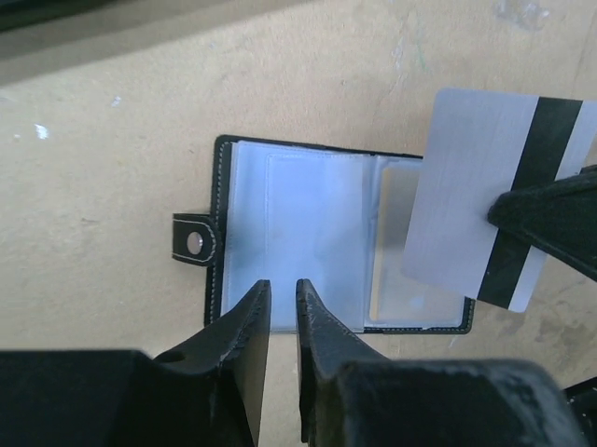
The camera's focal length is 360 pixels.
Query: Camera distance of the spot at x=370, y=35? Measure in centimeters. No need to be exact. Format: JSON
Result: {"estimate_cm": 20}
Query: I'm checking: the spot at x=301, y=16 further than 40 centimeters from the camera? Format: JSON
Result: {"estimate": false}
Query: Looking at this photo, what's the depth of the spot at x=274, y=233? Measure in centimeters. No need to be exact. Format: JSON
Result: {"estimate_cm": 19}
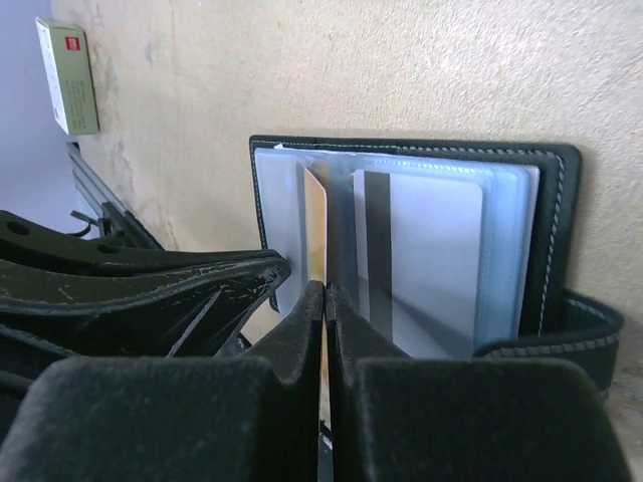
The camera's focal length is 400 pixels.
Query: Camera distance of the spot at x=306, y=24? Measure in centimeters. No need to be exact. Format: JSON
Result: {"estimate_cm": 16}
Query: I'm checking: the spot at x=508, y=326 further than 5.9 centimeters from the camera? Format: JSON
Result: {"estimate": true}
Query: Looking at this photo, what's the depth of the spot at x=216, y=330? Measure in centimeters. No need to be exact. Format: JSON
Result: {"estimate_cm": 19}
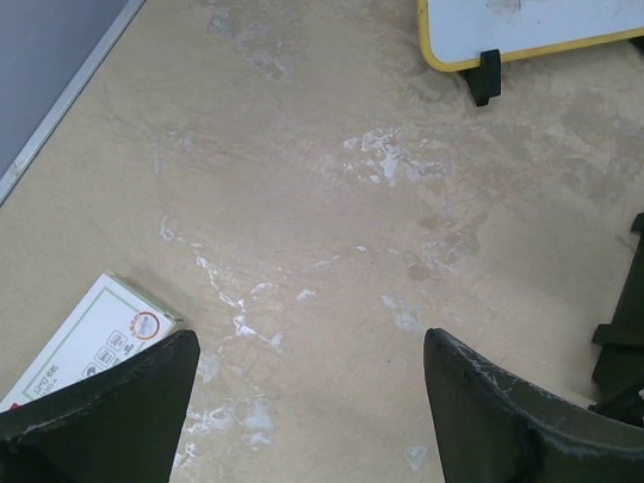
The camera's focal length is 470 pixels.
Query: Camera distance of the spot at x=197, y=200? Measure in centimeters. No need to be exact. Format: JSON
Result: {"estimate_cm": 34}
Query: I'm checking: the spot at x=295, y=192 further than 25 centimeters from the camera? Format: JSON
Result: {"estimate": true}
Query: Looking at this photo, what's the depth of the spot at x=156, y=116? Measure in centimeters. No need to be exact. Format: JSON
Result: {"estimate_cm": 35}
